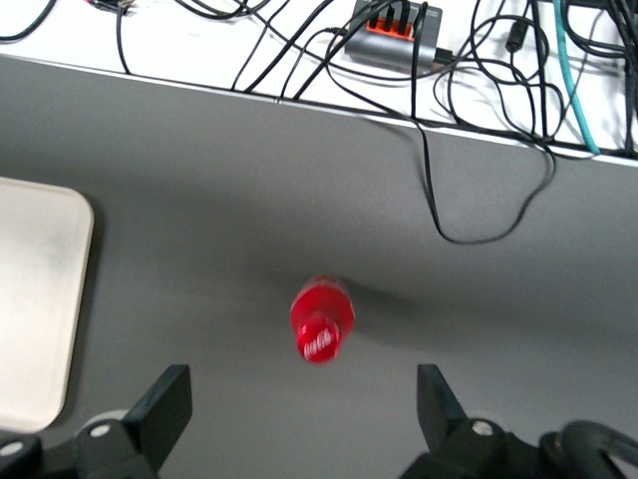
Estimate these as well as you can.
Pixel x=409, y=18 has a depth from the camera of 0.400 metres.
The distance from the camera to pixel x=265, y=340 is 0.416 metres.
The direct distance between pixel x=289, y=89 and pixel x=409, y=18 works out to 0.145 metres.
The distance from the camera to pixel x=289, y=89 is 0.422 metres.
